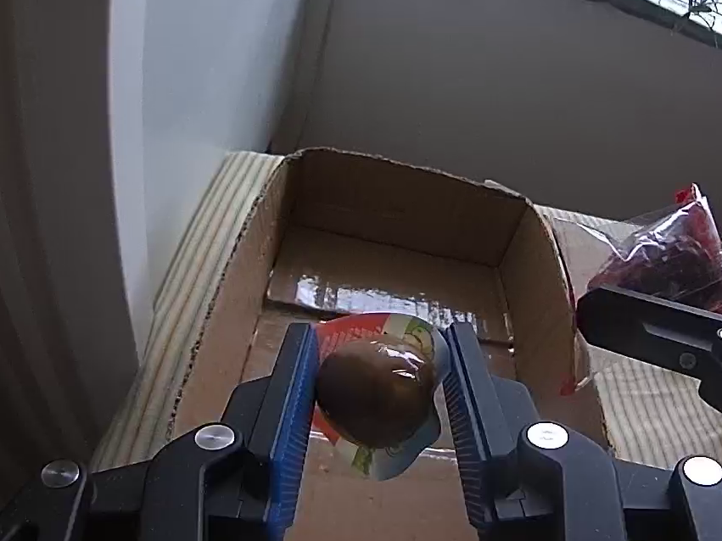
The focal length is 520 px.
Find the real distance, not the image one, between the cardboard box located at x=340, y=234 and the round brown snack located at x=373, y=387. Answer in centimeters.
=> Estimated: 25.7 cm.
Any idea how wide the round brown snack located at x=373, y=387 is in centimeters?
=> I'd estimate 2.5 cm.
